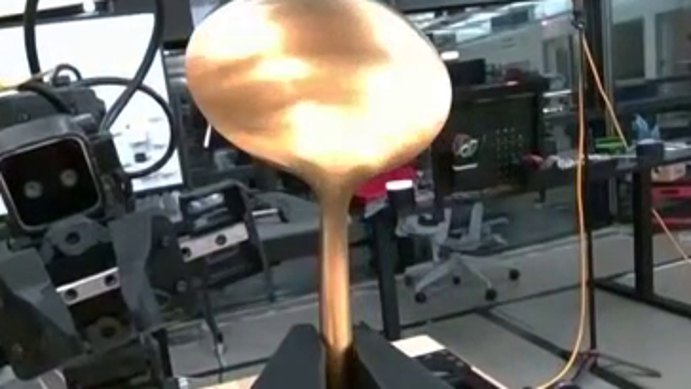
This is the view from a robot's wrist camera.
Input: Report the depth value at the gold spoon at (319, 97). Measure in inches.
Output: 4.6 in.
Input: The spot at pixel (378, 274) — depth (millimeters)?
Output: 2750 mm.
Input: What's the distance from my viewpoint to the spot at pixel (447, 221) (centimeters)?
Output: 354.3 cm.
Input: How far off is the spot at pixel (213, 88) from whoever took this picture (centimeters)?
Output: 11.7 cm.
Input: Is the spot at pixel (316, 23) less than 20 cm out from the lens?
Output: Yes.
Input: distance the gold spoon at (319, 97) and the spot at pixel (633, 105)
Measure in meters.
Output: 4.936 m.
